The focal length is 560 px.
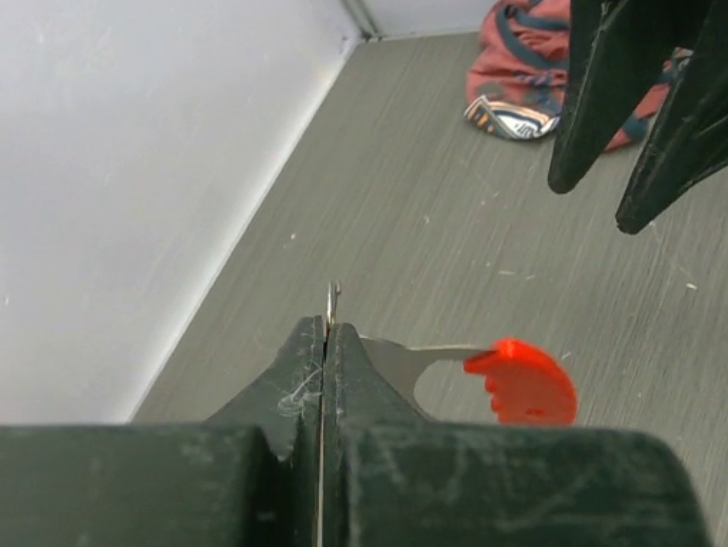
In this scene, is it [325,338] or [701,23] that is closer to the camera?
[325,338]

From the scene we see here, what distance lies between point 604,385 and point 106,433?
21.04 inches

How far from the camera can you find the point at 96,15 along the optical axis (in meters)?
0.667

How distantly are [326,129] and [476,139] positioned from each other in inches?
10.81

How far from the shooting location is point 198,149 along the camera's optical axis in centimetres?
81.1

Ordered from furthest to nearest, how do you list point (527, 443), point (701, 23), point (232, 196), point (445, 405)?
point (232, 196)
point (445, 405)
point (701, 23)
point (527, 443)

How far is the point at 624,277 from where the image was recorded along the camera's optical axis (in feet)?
1.804

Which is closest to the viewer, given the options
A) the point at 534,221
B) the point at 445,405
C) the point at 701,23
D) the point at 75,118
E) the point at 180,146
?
the point at 701,23

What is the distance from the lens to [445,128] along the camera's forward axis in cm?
77.1

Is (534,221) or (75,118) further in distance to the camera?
(75,118)

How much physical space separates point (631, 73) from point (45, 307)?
704 mm

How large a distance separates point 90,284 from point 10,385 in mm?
158

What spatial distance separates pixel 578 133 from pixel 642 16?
1.78 inches

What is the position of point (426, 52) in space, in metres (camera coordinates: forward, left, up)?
(0.876, -0.097, 0.345)

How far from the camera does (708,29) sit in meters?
0.170

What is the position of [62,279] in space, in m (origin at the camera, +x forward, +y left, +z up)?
(0.698, 0.390, -0.008)

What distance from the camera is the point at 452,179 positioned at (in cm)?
71.7

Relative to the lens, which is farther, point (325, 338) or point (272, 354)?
point (272, 354)

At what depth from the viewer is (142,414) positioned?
0.782 metres

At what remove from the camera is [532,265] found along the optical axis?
23.72 inches

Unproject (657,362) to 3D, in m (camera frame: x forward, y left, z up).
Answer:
(0.497, -0.252, -0.077)

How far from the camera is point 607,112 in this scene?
0.222 m

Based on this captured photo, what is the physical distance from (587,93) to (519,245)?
0.423 meters
